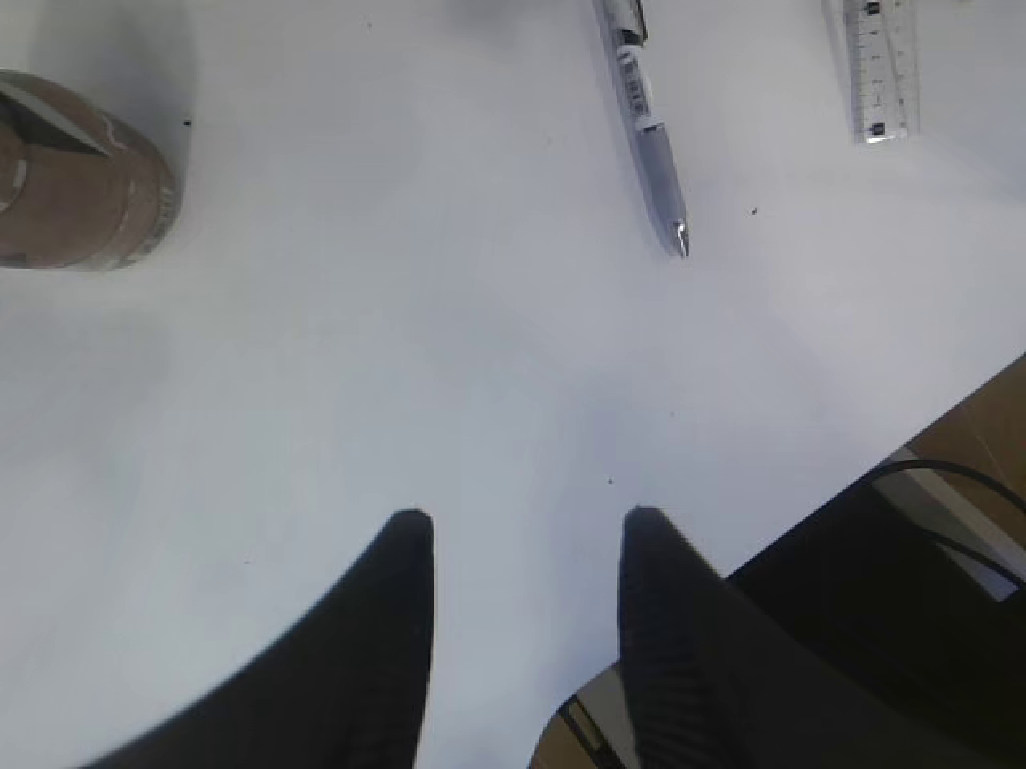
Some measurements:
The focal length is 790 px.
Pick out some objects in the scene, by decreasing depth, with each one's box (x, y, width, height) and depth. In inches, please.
1. clear plastic ruler: [843, 0, 77, 143], 13.6 in
2. gray pen: [603, 0, 86, 256], 12.9 in
3. brown bottle: [0, 70, 180, 201], 9.0 in

